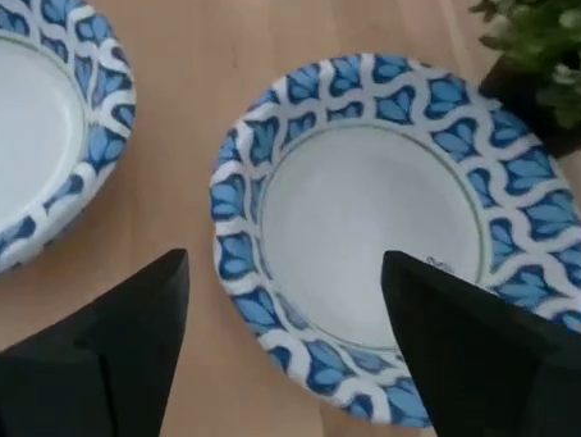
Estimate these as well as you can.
Input: If the gripper moves right in the camera's view, relative to the plant at pixel <567, 21> is it heading away from it or toward it?
[a] toward it
[b] away from it
Output: a
Input: If the camera image were mistakenly flipped horizontally, would the plant at pixel <567, 21> appear to the right or left of the gripper?
[a] left
[b] right
Output: a
